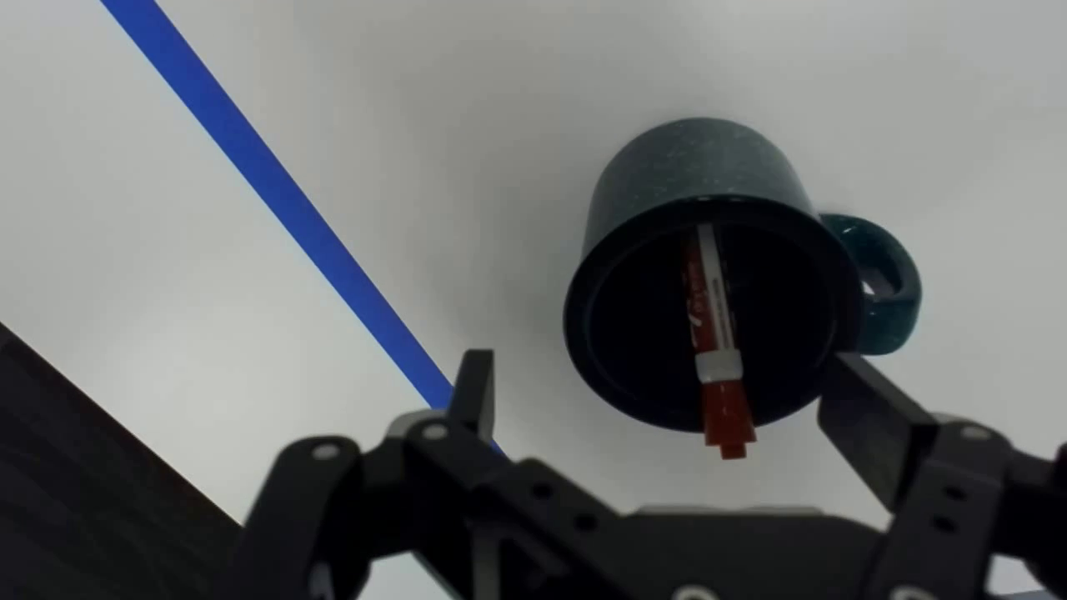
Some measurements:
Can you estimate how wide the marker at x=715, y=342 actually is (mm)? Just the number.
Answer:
15
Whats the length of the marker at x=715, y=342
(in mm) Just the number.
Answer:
80
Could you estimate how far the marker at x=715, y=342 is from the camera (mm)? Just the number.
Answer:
225
